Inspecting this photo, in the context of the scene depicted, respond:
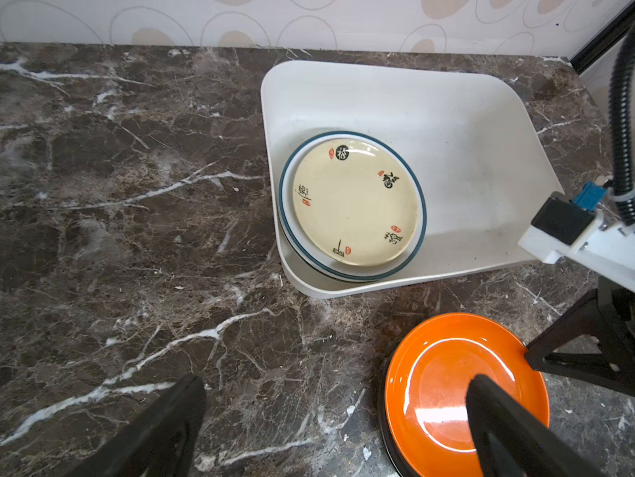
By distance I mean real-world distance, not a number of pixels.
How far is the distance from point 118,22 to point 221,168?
233 millimetres

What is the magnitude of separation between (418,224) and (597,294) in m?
0.164

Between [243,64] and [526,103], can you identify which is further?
[526,103]

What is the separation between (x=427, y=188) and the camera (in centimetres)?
37.7

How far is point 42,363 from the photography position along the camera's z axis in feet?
0.823

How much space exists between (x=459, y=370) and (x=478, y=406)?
0.237 m

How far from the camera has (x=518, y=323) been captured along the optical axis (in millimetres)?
335

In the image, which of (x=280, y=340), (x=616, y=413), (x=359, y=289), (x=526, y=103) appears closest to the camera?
(x=359, y=289)

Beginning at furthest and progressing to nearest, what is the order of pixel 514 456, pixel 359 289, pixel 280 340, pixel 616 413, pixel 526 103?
pixel 526 103 > pixel 616 413 > pixel 280 340 > pixel 359 289 > pixel 514 456

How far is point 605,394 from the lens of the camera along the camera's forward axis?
0.323m

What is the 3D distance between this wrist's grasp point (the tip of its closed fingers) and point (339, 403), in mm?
211

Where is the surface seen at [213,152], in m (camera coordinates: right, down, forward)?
(-0.128, -0.100, 0.343)

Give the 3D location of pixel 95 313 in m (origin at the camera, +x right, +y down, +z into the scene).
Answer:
(-0.210, 0.067, 0.269)

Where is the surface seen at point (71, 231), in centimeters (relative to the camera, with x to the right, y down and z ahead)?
(-24.9, -0.6, 28.9)

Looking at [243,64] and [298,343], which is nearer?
[298,343]

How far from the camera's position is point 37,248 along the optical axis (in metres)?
0.279

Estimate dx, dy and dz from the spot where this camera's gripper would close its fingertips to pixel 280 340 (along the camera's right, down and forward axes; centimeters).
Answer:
(-4.3, 4.9, 19.1)

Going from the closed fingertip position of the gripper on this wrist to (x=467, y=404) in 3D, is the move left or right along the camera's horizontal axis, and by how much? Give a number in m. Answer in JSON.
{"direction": "right", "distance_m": 0.049}

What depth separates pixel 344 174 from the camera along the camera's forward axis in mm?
329

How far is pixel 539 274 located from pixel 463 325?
0.624ft

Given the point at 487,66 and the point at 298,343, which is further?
the point at 487,66

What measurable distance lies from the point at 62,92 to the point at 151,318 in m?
0.279

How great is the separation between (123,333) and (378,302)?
0.262 metres

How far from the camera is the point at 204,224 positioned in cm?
31.2

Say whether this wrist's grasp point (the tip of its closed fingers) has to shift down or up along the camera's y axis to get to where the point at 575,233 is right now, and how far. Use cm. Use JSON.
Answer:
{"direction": "up", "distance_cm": 5.4}

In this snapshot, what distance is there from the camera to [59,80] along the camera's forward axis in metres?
0.341

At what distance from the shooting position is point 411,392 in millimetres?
269
